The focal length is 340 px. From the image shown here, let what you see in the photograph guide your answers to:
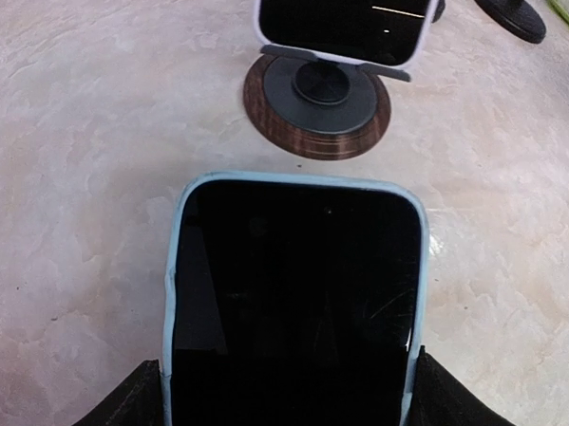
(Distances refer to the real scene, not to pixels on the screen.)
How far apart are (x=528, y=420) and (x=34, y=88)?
402 millimetres

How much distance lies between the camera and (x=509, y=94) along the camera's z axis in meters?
0.24

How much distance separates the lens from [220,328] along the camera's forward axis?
3.44 inches

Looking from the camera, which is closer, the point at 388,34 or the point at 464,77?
the point at 388,34

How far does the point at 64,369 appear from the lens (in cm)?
12.9

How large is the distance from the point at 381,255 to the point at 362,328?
21 millimetres

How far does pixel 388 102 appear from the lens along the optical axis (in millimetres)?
205

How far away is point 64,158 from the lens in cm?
16.9

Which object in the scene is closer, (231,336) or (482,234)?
(231,336)

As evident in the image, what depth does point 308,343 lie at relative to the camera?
8.6 cm

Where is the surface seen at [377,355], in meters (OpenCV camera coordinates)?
(0.026, 0.039, 0.085)

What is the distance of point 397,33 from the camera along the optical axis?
0.406 ft

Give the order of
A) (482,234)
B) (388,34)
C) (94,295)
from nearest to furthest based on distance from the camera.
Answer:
(388,34), (94,295), (482,234)

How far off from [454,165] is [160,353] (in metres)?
0.20

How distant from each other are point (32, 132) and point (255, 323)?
19.8 cm

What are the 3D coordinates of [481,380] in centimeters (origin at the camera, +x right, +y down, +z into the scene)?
(11.0, 9.4, 14.9)

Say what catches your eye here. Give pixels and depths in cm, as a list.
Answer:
- marbled beige table [70,174]: 16.6 cm
- white-cased phone [341,18]: 12.2 cm

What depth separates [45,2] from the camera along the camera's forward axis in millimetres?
226
